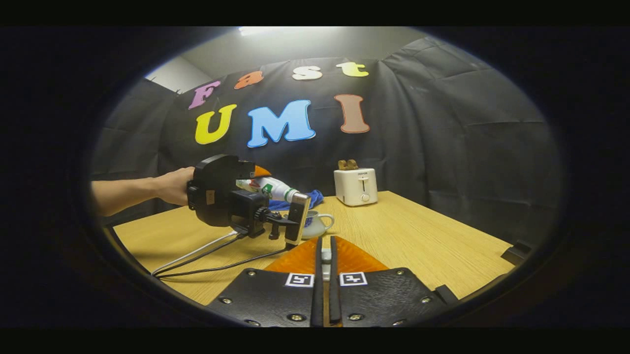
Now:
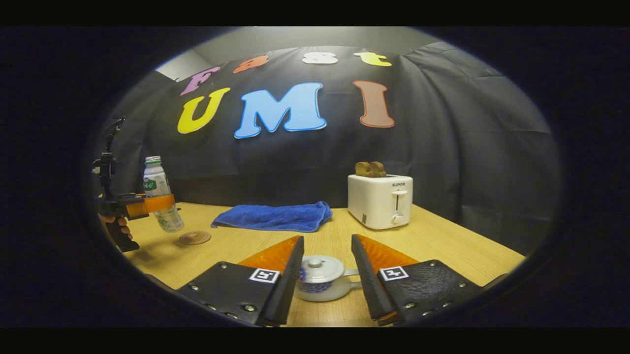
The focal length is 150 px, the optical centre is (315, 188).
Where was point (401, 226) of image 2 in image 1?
[370, 204]
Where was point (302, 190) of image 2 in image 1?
[301, 183]
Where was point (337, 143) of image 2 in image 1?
[325, 148]
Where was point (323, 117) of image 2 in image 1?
[312, 128]
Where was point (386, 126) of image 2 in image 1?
[362, 131]
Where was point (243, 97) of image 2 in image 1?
[249, 113]
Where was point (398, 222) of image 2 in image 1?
[367, 200]
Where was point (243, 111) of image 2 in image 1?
[252, 126]
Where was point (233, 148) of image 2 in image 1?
[247, 155]
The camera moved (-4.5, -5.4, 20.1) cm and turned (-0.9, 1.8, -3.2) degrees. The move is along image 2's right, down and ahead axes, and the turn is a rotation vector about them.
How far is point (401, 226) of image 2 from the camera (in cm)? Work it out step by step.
Match in image 1: (370, 204)
Lens distortion: too large to triangulate
Depth ≈ 36.9 cm
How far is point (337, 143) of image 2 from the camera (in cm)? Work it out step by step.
Match in image 1: (325, 148)
Lens distortion: too large to triangulate
Depth ≈ 54.1 cm
